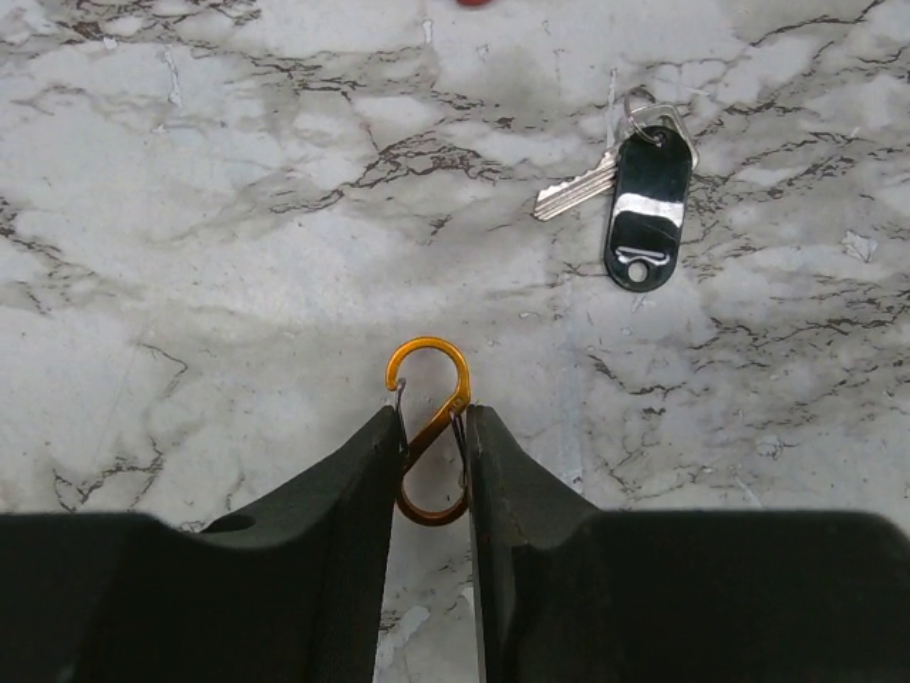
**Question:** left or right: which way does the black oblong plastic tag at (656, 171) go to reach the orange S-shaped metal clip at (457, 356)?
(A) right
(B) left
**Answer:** B

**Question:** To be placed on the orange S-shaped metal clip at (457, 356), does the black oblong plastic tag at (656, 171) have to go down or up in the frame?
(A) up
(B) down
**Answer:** B

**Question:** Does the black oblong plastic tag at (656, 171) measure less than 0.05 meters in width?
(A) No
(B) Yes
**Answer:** B

